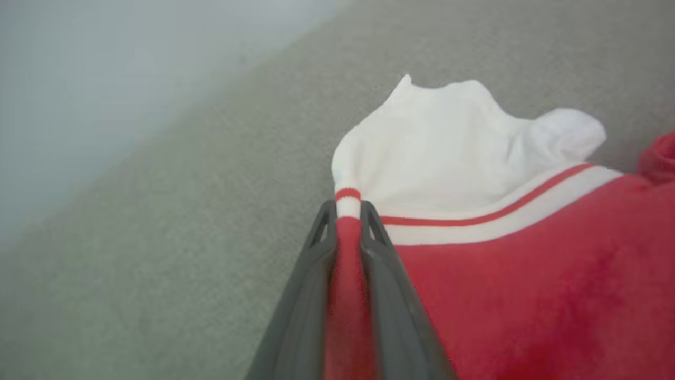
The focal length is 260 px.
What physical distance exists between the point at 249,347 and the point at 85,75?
305mm

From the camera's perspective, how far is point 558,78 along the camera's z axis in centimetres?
19.7

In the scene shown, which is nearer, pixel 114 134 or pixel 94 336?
pixel 94 336

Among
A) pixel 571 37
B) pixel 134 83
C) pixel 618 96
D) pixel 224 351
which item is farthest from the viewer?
pixel 134 83

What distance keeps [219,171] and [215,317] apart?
103 millimetres

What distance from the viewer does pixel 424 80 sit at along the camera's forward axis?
0.215 meters

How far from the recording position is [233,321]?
138mm

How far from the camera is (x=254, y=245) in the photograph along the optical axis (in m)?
0.159

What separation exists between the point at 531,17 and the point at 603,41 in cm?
6.5

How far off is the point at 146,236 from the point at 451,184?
0.686 feet

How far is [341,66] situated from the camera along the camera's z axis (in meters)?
0.245

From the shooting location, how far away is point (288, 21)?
0.345 meters

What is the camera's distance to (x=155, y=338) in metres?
0.140

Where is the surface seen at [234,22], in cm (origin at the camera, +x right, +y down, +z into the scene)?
(-12.0, -19.1, 30.5)

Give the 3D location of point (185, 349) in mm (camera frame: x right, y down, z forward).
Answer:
(-79, 88, 135)

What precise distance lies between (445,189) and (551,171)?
0.217 ft

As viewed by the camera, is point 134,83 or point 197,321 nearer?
point 197,321

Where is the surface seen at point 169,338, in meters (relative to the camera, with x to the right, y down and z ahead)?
(-0.091, 0.085, 0.139)

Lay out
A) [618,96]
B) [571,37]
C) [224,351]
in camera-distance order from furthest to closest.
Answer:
1. [571,37]
2. [618,96]
3. [224,351]

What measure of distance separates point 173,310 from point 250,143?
0.404 ft

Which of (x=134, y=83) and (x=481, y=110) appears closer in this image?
(x=481, y=110)

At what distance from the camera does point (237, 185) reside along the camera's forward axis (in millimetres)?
186

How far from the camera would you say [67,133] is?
26.8cm
